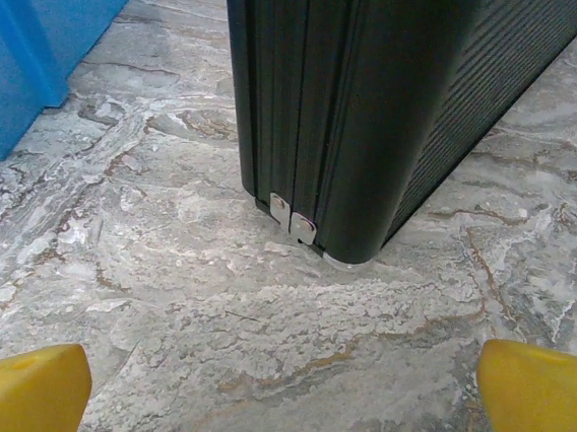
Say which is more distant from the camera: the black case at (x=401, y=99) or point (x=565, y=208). Point (x=565, y=208).
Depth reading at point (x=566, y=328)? 6.2 inches.
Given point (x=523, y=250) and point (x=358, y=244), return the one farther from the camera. Point (x=523, y=250).
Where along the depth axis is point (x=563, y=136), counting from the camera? 8.7 inches.
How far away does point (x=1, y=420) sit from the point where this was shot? 2.6 inches.
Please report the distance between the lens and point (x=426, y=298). 6.3 inches.
